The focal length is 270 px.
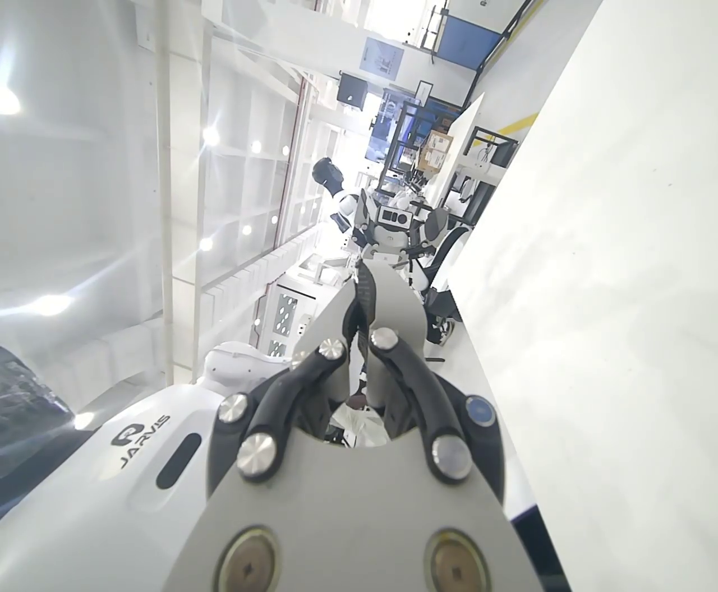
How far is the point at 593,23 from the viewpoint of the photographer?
0.412 m

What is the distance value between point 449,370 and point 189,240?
14.735 ft

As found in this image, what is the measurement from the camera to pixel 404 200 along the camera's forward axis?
1.470 m

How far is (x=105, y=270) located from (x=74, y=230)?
709 millimetres

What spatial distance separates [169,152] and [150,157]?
31.3cm

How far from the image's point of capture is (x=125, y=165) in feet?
11.667

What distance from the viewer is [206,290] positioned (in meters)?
4.964

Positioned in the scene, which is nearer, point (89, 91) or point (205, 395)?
point (205, 395)

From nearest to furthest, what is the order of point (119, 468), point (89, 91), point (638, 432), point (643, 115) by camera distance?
point (638, 432), point (643, 115), point (119, 468), point (89, 91)

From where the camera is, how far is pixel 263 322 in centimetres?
626.0

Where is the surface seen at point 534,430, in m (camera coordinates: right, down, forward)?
(0.172, 0.149, 0.255)

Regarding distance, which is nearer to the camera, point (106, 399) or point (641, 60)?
point (641, 60)

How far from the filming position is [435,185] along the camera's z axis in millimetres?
1617

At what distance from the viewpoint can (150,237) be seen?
165.23 inches

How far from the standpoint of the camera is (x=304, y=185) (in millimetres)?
6138

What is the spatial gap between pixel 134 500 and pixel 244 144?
224.22 inches

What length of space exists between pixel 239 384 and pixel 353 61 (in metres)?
4.905

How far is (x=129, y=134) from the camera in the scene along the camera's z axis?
3492 millimetres

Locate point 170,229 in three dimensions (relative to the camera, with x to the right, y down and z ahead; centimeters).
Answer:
(-325.2, -90.1, 419.0)

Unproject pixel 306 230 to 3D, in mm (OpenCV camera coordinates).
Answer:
(-1457, -1378, 6557)

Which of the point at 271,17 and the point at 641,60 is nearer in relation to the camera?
the point at 641,60

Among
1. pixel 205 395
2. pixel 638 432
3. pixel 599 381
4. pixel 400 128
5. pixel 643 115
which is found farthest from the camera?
pixel 400 128

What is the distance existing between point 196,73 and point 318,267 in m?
4.064
